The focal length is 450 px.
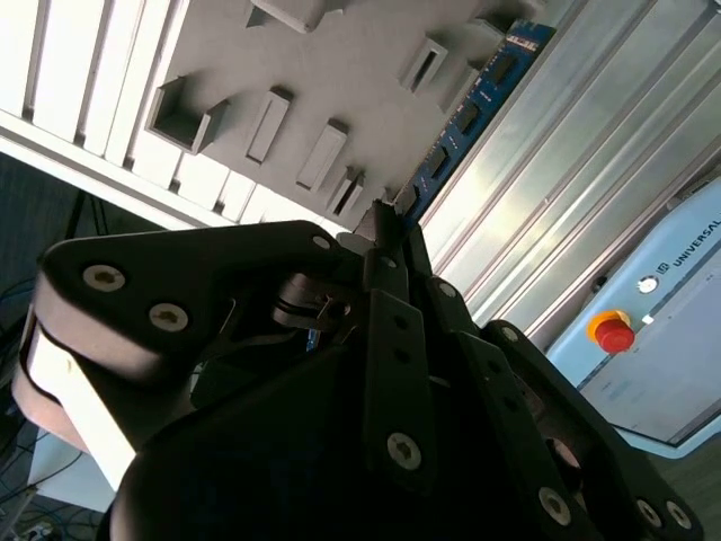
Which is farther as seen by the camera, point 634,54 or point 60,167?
point 60,167

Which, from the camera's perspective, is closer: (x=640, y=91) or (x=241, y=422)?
(x=241, y=422)

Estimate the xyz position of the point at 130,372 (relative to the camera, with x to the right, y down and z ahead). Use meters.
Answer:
(-0.037, 0.017, 0.072)

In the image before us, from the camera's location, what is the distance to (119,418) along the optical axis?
6.8cm

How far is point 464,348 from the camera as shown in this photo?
0.329ft

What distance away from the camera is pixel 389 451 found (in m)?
0.07

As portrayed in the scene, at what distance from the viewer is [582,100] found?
32.8 centimetres

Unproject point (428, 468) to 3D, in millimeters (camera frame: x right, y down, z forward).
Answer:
(11, 31, 68)

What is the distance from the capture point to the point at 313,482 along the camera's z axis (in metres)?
0.06

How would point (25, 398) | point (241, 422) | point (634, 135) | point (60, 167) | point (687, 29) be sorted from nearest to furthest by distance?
point (241, 422) → point (25, 398) → point (687, 29) → point (634, 135) → point (60, 167)

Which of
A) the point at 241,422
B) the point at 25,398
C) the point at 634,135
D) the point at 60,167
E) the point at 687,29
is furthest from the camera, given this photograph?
the point at 60,167

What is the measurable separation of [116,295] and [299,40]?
28.3 centimetres

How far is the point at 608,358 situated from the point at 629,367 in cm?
2.8

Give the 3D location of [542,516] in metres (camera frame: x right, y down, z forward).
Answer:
(0.027, 0.037, 0.065)

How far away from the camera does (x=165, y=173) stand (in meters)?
0.37

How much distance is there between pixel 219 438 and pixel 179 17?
0.33 metres

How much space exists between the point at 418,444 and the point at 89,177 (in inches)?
15.51

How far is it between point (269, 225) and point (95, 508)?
230.0 centimetres

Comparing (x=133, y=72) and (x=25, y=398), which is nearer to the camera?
(x=25, y=398)

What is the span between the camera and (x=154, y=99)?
294 millimetres

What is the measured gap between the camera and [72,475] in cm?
173.6

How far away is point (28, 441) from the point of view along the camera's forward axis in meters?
1.80

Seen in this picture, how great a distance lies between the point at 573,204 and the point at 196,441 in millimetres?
378
